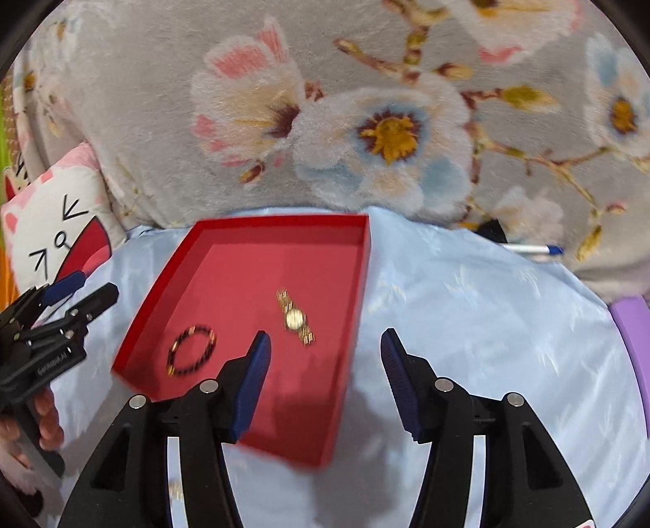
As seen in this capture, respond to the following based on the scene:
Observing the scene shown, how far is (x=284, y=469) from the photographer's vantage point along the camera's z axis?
0.16m

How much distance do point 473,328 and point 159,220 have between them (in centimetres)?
58.6

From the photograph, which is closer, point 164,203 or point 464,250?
point 464,250

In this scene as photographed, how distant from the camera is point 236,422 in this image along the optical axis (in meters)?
0.06

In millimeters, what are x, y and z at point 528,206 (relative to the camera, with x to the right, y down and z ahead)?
(265, -78, 248)

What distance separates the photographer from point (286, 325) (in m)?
0.25

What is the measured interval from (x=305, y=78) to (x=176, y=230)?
0.39 m

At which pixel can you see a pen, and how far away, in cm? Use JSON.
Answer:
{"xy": [529, 248], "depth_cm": 27.9}

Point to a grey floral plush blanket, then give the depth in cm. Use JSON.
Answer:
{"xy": [365, 100], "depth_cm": 22.0}

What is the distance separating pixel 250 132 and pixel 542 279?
40.1cm

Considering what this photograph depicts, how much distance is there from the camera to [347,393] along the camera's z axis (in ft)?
0.67

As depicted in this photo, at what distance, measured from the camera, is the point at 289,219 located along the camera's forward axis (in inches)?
11.67

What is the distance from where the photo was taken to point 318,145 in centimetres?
28.3

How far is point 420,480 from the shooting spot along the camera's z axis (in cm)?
13.7

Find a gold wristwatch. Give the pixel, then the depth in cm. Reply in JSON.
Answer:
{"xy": [295, 319], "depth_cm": 25.1}

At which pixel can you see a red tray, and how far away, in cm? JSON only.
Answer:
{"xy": [160, 293], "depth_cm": 26.8}

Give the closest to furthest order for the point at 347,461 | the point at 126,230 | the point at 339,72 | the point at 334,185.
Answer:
1. the point at 347,461
2. the point at 339,72
3. the point at 334,185
4. the point at 126,230

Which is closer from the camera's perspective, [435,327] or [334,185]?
[435,327]

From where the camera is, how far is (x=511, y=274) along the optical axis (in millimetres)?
236

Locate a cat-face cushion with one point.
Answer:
(57, 227)

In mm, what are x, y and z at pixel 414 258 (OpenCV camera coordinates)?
(104, -7, 283)

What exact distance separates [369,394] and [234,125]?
338mm
